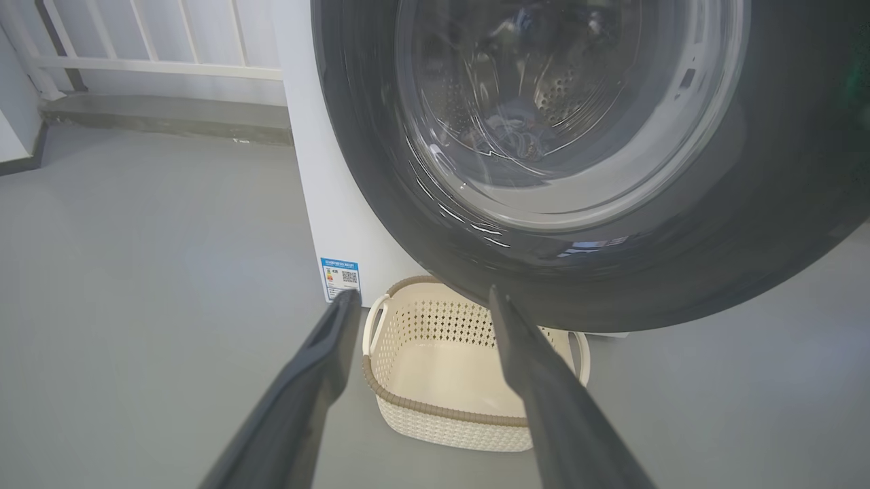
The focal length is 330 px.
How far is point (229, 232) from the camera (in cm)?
74.0
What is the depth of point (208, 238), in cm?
71.9
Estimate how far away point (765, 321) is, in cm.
65.4
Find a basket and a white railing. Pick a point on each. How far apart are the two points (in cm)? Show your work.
Basket: pixel (421, 340), depth ≈ 55.0 cm
White railing: pixel (185, 68), depth ≈ 102.6 cm
Offset across the image ≈ 104.3 cm
Depth offset = 102.6 - 55.0 = 47.6 cm
Distance = √(offset across the image² + depth offset²) = √(104.3² + 47.6²) = 114.6 cm
